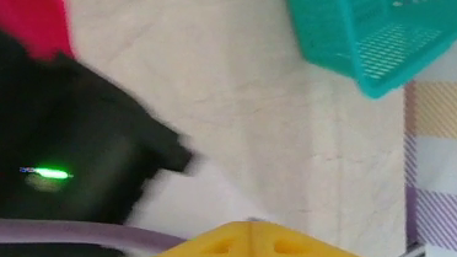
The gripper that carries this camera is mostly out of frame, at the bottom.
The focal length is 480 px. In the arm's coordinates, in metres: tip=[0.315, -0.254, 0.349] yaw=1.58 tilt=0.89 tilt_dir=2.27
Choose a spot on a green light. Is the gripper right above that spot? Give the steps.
Green light: at (48, 172)
Where the gripper would land: (28, 174)
Gap right in the image ≈ 0.006 m
Gap up in the image ≈ 0.001 m
Image right, in the arm's axes = (cos(yaw), sin(yaw)) = (cos(1.58), sin(1.58)) = (-0.009, 1.000)
Image up, in the arm's axes = (-sin(yaw), cos(yaw)) = (-1.000, -0.009)
Move = gap right × image right + gap up × image up = 0.006 × (-0.009, 1.000) + 0.001 × (-1.000, -0.009) = (-0.001, 0.006) m
New position = tip + move = (0.315, -0.254) + (-0.001, 0.006) = (0.314, -0.248) m
Length of the move = √((-0.001)² + 0.006²) = 0.006 m
Lined up (within 0.02 m)? 0.006 < 0.02, so yes
